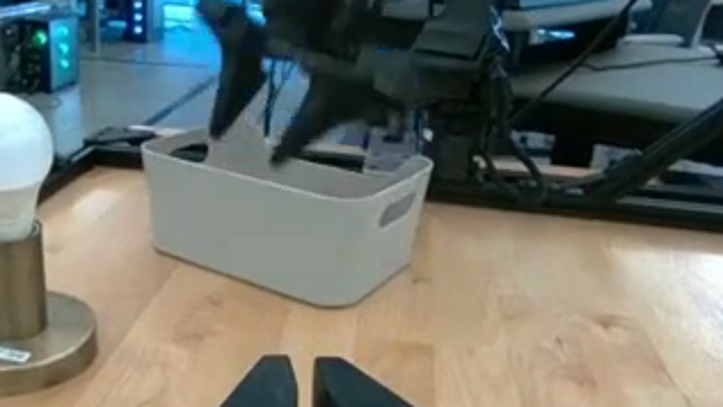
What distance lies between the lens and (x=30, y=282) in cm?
39.6

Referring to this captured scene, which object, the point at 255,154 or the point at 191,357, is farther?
the point at 255,154

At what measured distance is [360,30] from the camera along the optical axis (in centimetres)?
51.5

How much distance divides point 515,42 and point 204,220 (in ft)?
2.323

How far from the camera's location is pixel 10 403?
0.368 meters

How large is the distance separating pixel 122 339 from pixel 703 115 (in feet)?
1.931

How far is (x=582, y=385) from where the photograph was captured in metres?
0.462

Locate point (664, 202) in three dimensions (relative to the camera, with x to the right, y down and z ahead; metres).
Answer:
(0.284, 0.001, 0.769)

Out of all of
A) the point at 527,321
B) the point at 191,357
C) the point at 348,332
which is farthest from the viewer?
the point at 527,321

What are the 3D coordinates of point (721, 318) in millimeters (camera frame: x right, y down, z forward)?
(252, 84, 573)

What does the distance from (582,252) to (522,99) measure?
37.1 centimetres

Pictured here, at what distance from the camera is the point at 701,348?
0.526 m

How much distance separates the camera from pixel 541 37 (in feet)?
3.849

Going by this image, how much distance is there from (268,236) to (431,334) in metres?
0.127

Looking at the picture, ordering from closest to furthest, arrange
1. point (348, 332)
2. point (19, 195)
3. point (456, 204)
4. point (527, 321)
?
1. point (19, 195)
2. point (348, 332)
3. point (527, 321)
4. point (456, 204)

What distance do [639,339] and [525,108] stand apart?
1.677 feet

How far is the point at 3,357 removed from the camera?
0.378 meters

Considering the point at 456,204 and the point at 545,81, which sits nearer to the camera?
the point at 456,204

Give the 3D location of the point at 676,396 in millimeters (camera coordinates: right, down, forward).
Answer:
(182, 115, 465)

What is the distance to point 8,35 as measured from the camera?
13.232 ft

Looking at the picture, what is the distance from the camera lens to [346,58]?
0.506 m

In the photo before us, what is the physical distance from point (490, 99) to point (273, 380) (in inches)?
25.93

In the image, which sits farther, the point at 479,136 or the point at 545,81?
the point at 545,81
